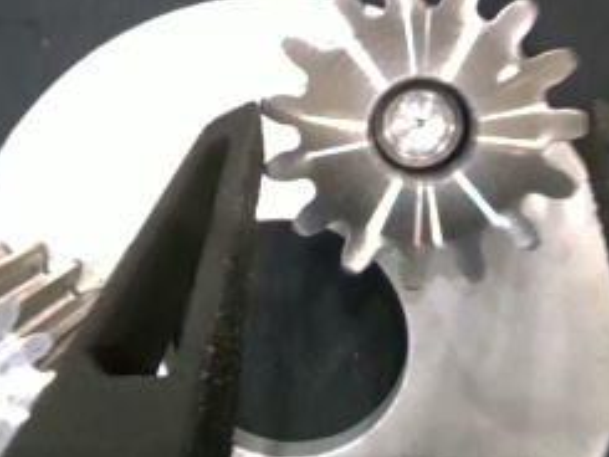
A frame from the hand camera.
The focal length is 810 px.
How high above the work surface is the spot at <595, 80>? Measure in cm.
Approximately 0.0cm

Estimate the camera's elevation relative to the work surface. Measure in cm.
Approximately 16.1cm

